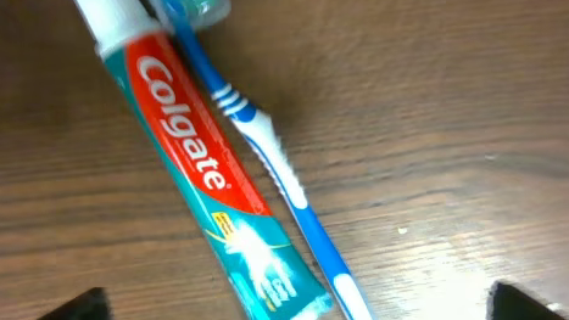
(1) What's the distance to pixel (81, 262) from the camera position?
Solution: 15.6 cm
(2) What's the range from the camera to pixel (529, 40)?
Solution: 15.2 cm
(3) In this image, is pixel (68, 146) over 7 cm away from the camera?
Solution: Yes
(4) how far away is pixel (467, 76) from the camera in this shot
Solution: 15.3 cm
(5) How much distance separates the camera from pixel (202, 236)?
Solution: 15.8 cm
